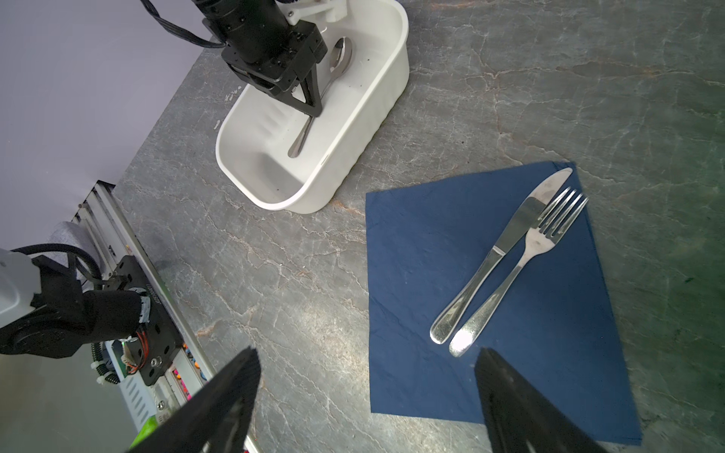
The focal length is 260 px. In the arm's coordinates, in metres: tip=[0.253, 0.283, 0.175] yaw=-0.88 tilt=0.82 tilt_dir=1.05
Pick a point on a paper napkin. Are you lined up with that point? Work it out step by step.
Paper napkin: at (424, 275)
Where the gripper would land, going straight down: (425, 323)
Offset right in the image ≈ 0.002 m
Offset up in the image ≈ 0.041 m
Image right, in the arm's axes = (cos(yaw), sin(yaw)) = (cos(-0.88), sin(-0.88)) = (0.637, -0.771)
Image up, in the arm's axes = (-sin(yaw), cos(yaw)) = (0.771, 0.637)
Move = offset right · image right + offset up · image up = 0.002 · (0.637, -0.771) + 0.041 · (0.771, 0.637) = (0.033, 0.025) m
Target = tip + move = (0.253, 0.283) + (0.033, 0.025) = (0.286, 0.308) m
Length of the move = √(0.033² + 0.025²) = 0.041 m
Lined up (within 0.02 m)? 0.041 ≥ 0.02, so no
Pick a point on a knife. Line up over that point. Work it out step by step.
Knife: at (506, 242)
Where the gripper would land, going straight down: (425, 323)
Offset right in the image ≈ 0.078 m
Offset up in the image ≈ 0.066 m
Image right, in the arm's axes = (cos(yaw), sin(yaw)) = (cos(-0.88), sin(-0.88)) = (0.637, -0.771)
Image up, in the arm's axes = (-sin(yaw), cos(yaw)) = (0.771, 0.637)
Move = offset right · image right + offset up · image up = 0.078 · (0.637, -0.771) + 0.066 · (0.771, 0.637) = (0.101, -0.018) m
Target = tip + move = (0.253, 0.283) + (0.101, -0.018) = (0.354, 0.265) m
Length of the move = √(0.101² + (-0.018)²) = 0.103 m
Lined up before moving (within 0.02 m)? 0.103 ≥ 0.02, so no
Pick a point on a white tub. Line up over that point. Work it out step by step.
White tub: at (392, 90)
Where the gripper would land, going straight down: (425, 323)
Offset right in the image ≈ -0.015 m
Offset up in the image ≈ 0.225 m
Image right, in the arm's axes = (cos(yaw), sin(yaw)) = (cos(-0.88), sin(-0.88)) = (0.637, -0.771)
Image up, in the arm's axes = (-sin(yaw), cos(yaw)) = (0.771, 0.637)
Move = offset right · image right + offset up · image up = -0.015 · (0.637, -0.771) + 0.225 · (0.771, 0.637) = (0.164, 0.155) m
Target = tip + move = (0.253, 0.283) + (0.164, 0.155) = (0.417, 0.438) m
Length of the move = √(0.164² + 0.155²) = 0.226 m
Lined up before moving (within 0.02 m)? 0.226 ≥ 0.02, so no
